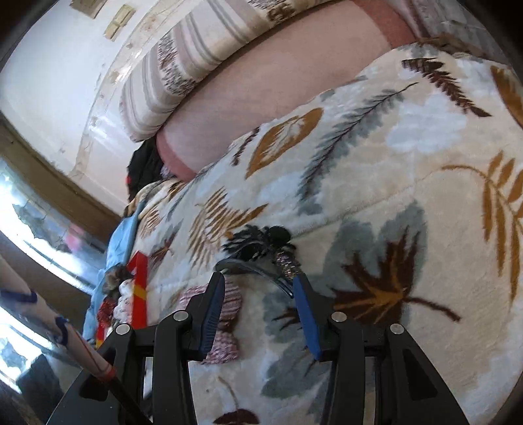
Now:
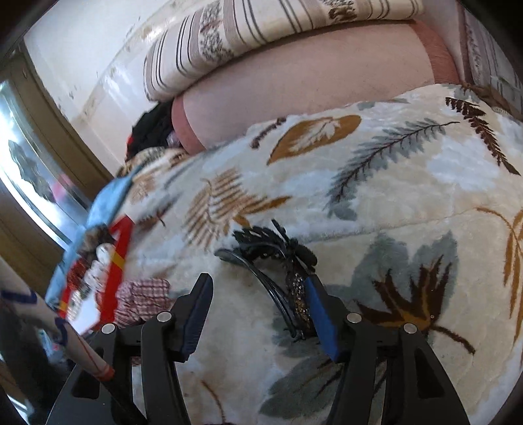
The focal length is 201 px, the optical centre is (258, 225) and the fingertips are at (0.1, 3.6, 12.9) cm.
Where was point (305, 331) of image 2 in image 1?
[290, 318]
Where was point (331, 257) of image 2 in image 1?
[304, 251]
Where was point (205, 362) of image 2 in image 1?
[219, 359]
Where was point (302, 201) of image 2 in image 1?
[276, 206]
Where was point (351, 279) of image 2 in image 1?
[323, 267]
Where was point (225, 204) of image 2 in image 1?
[217, 223]
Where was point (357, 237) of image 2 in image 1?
[324, 228]
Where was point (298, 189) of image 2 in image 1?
[272, 196]
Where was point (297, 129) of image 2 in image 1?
[268, 137]
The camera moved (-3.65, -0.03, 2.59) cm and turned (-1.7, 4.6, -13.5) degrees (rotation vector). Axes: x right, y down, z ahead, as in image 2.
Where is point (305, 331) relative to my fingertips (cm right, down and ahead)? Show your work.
In image 1: (290, 318)
Lens distortion: too large to triangulate
Estimated depth ~ 11.3 cm
Right of the camera ~ 3.0 cm
Down from the camera ~ 6.7 cm
From the fingertips = (right, down, depth) - fingertips = (3.0, 6.7, 11.3) - (0.1, 3.6, 12.9) = (2.9, 3.1, -1.6) cm
Between the fingers? no
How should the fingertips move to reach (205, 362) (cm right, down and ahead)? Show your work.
In image 1: (219, 359)
Lens distortion: too large to triangulate
Estimated depth ~ 13.2 cm
Right of the camera ~ -4.3 cm
Down from the camera ~ 11.1 cm
From the fingertips = (right, down, depth) - fingertips = (-4.3, 11.1, 13.2) - (0.1, 3.6, 12.9) = (-4.4, 7.5, 0.3) cm
Between the fingers? no
